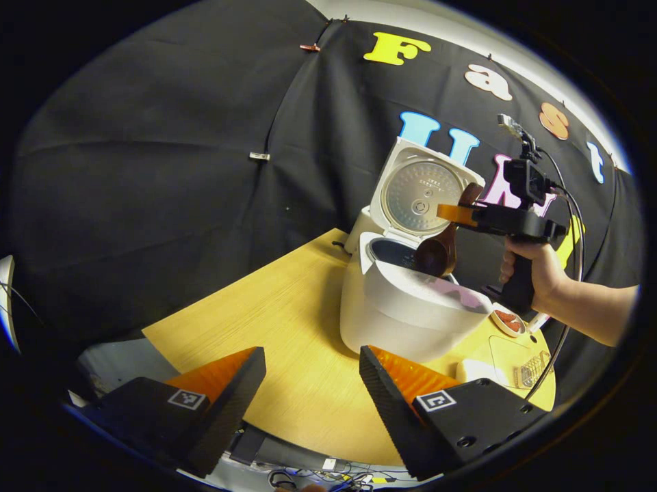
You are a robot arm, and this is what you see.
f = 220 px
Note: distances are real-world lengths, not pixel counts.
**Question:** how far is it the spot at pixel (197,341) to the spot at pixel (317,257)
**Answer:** Roughly 0.455 meters.

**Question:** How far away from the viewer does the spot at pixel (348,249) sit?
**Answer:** Roughly 0.754 meters.

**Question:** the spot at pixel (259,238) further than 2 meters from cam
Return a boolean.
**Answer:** False

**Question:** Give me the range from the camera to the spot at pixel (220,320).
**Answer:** Roughly 0.316 meters.

